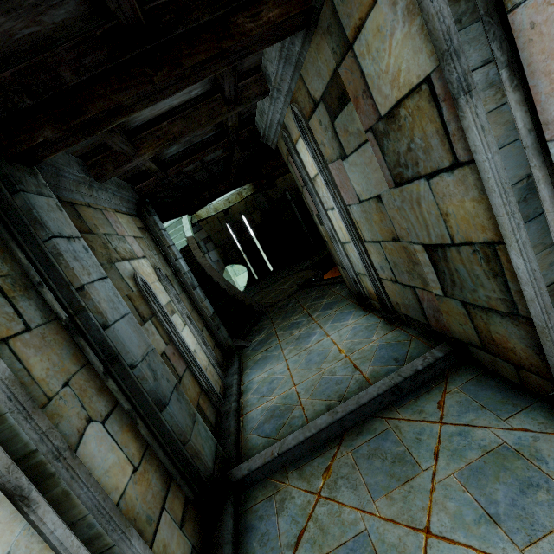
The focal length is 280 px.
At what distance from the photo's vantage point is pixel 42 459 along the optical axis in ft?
5.30

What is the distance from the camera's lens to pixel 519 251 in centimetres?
184

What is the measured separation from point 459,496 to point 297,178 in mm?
5297

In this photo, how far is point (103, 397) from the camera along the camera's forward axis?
7.45ft

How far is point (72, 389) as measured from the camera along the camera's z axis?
2.03 meters

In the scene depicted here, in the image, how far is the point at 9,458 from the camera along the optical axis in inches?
57.2

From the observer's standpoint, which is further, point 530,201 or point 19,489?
point 530,201

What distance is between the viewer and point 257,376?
17.1ft

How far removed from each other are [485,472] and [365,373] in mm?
1743

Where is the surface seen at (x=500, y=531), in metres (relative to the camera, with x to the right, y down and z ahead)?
(1.42, 1.62, 1.76)

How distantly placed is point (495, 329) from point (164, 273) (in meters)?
4.90

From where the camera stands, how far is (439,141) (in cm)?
204

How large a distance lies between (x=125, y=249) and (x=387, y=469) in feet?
14.0

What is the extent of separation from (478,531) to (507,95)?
104 inches

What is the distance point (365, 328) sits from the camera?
192 inches

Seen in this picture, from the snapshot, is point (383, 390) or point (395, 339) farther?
point (395, 339)

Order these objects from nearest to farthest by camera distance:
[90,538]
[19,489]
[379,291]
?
[19,489] < [90,538] < [379,291]

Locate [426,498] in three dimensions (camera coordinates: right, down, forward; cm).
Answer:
(114, 169, 212)

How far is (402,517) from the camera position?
6.83ft

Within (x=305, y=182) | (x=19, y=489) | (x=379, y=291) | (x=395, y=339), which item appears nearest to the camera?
(x=19, y=489)

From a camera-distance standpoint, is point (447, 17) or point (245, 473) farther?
point (245, 473)

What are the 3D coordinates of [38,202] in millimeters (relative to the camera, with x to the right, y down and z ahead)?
(-2107, -654, 2447)

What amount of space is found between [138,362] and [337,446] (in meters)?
2.21
